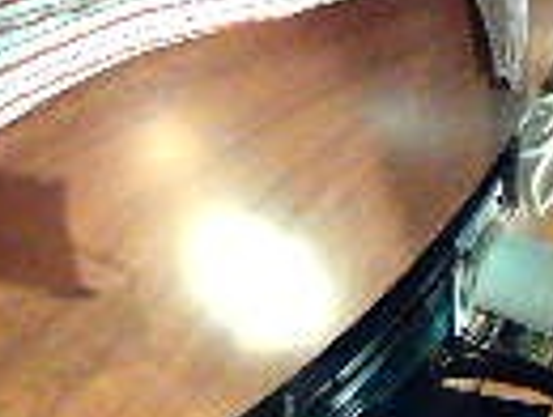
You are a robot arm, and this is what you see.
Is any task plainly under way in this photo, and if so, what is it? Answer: No specific task is plainly under way, as the view shows mainly a bare surface with nothing clearly being handled.
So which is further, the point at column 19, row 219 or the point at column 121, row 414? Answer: The point at column 121, row 414, it's more distant.
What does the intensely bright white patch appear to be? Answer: It appears to be the glare of a light reflecting off something shiny.
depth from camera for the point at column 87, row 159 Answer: Estimated at 6.5 cm.
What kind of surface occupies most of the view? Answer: Most of the view is occupied by a brown surface that resembles wood.
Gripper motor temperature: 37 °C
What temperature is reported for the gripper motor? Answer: The reported gripper motor temperature is 37 °C.
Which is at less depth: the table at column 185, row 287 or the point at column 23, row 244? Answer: The closer one is the point at column 23, row 244.
